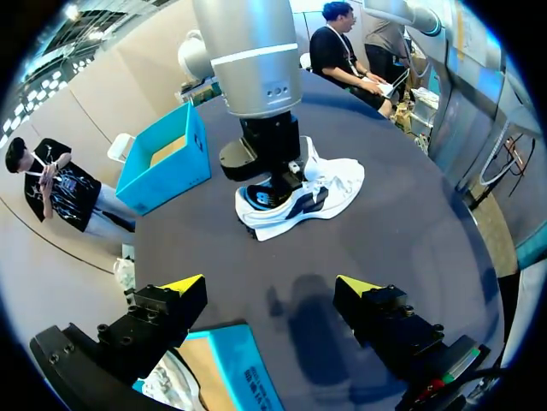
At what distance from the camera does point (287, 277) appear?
33.5 centimeters
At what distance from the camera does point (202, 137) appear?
59.4 centimeters
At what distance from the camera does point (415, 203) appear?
33.7 centimeters
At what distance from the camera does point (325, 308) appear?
28.9 centimeters
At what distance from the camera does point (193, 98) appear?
164.7 centimeters
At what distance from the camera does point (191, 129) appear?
47.1 centimeters
